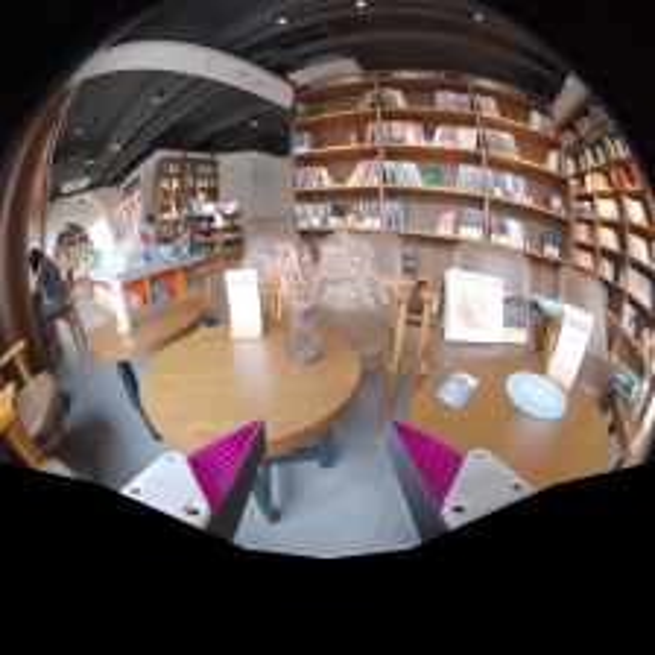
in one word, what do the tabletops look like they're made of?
wood
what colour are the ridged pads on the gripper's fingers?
the ridged pads are a bright magenta.
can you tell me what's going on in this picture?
a two-fingered gripper is facing some round tables and chairs in a room lined with full bookshelves, like a bookshop cafe.
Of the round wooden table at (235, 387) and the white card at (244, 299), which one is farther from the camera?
white card
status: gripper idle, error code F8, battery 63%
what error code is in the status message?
the error code is F8.
